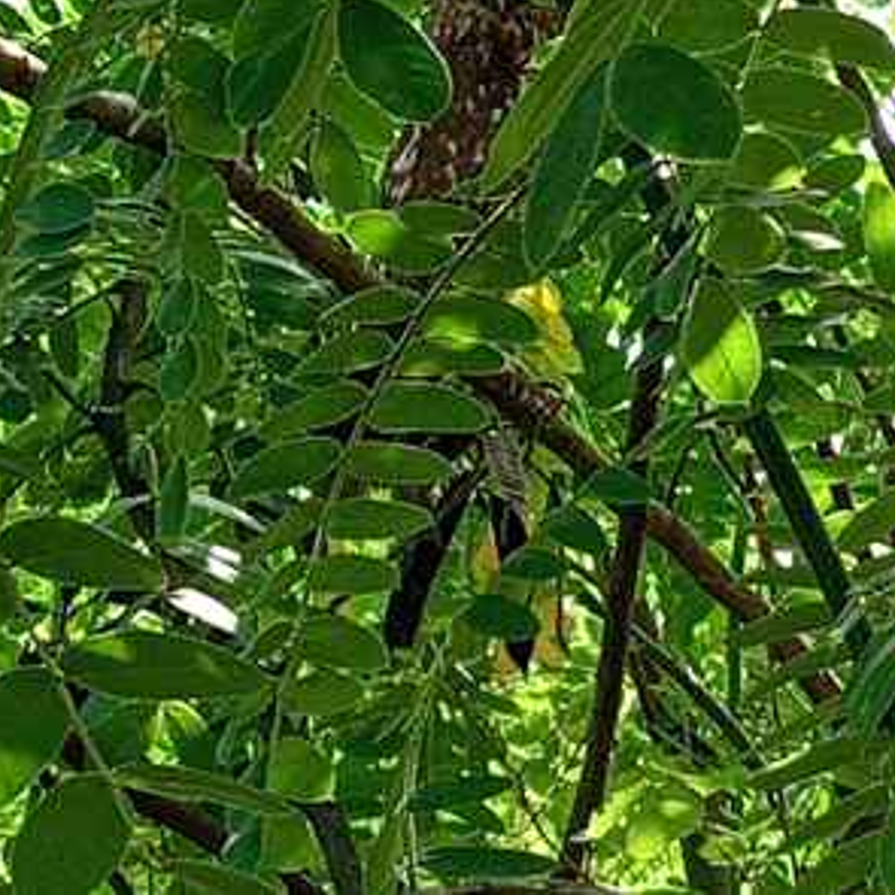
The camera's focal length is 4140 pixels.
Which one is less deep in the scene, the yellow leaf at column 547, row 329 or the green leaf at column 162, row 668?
the green leaf
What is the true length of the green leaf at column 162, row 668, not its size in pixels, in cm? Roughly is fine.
5 cm
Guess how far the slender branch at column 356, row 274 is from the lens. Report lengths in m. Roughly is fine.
1.60 m
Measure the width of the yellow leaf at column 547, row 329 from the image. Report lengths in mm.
18 mm
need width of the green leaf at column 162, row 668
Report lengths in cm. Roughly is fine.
2 cm
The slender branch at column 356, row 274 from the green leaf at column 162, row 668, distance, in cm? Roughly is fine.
52 cm
